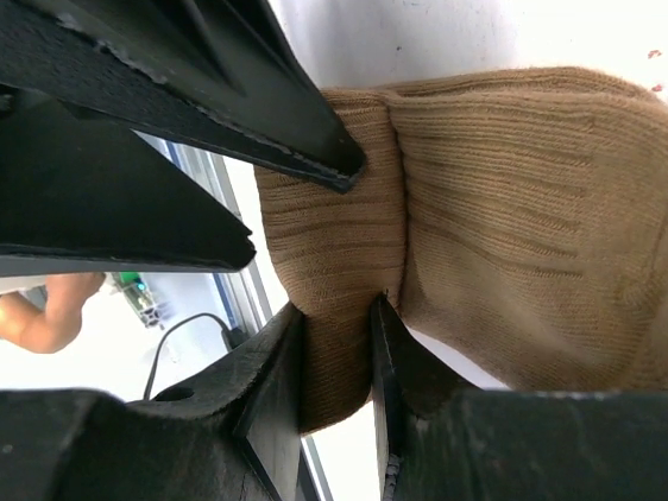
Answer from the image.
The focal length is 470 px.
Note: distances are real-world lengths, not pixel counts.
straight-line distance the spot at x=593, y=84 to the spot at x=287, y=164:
0.06 m
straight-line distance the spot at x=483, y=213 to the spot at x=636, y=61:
0.04 m
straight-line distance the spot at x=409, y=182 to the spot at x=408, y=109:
0.02 m
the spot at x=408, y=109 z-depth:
0.11 m
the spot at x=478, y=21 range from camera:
0.10 m
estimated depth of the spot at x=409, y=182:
0.12 m
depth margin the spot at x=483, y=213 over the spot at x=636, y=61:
0.03 m
